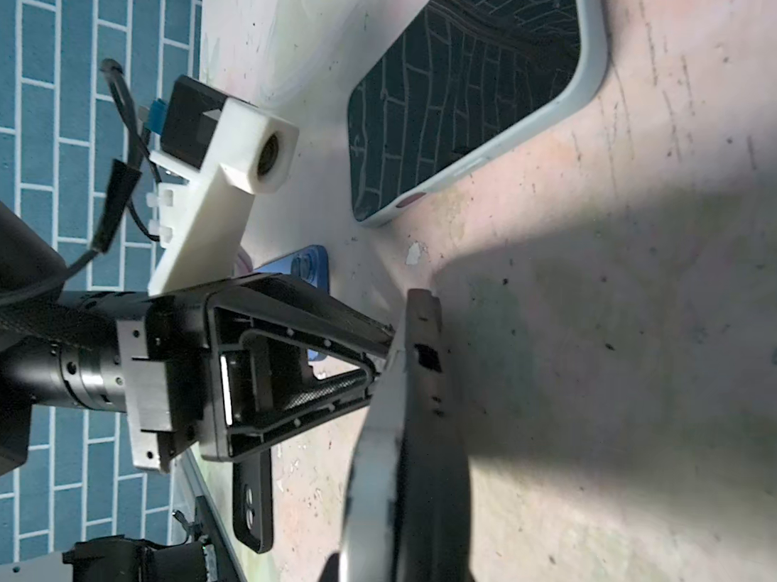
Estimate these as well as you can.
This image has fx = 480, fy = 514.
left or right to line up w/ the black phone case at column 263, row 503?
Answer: Left!
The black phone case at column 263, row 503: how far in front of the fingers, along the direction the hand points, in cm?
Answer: Roughly 21.8 centimeters ahead of the tips.
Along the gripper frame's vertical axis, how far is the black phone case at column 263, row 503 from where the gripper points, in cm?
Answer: Move 22.4 centimeters down.
